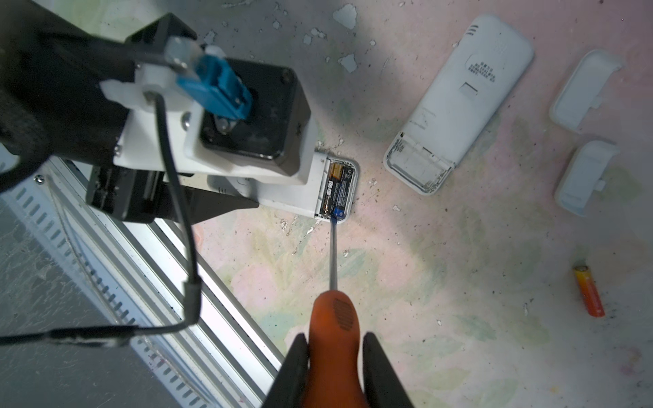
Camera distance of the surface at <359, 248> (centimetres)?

about 22.3 centimetres

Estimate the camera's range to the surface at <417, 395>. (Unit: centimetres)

about 23.6 centimetres

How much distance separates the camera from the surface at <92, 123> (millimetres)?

about 94 millimetres

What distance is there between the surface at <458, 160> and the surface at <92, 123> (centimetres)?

about 22.5 centimetres

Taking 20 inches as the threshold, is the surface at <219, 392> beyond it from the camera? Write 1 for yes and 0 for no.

0

